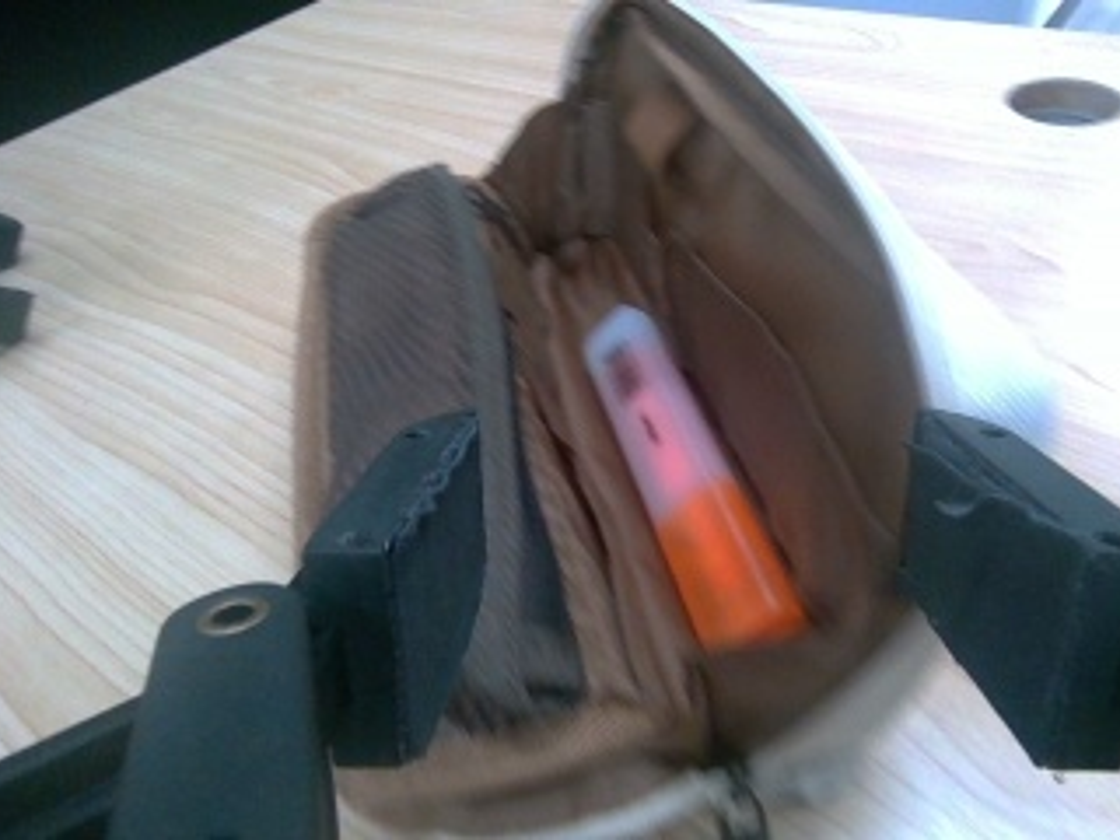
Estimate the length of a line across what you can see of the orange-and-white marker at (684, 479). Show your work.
Physical size ≈ 2.4 cm
Edges: (642, 499), (725, 462)
Size in pixels = √((725 - 642)² + (499 - 462)²) = 91 px
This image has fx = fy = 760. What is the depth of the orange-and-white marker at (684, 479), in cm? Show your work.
Distance from the camera = focal length · physical size / size in pixels = 760 · 2.4 / 91 = 20.0 cm
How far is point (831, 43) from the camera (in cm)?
42.8
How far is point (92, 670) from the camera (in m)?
0.20
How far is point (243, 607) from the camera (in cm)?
6.6
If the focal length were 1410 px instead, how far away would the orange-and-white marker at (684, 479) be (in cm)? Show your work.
Distance from the camera = focal length · physical size / size in pixels = 1410 · 2.4 / 91 = 37.2 cm
